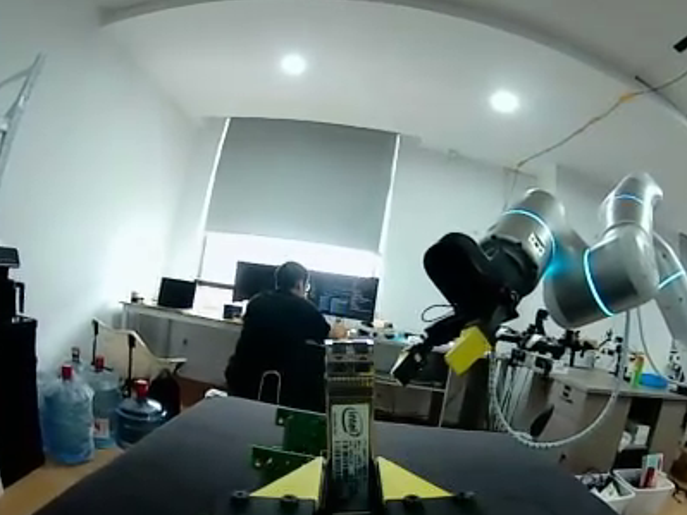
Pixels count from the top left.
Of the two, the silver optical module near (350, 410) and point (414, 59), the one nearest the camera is the silver optical module near (350, 410).
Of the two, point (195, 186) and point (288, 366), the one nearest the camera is point (288, 366).
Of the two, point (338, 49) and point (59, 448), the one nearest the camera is point (59, 448).
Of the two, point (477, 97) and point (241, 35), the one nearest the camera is point (241, 35).
